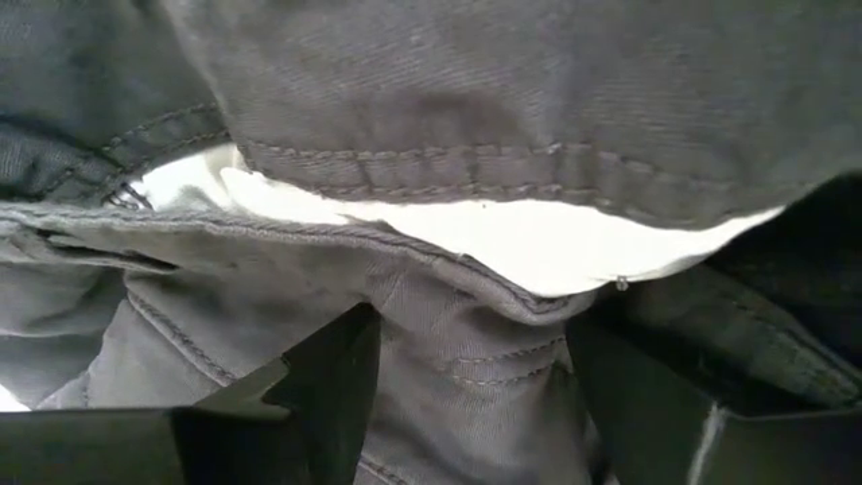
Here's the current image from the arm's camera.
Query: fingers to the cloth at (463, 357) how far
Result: 1.5 centimetres
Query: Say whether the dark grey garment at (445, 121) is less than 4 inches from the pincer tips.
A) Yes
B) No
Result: A
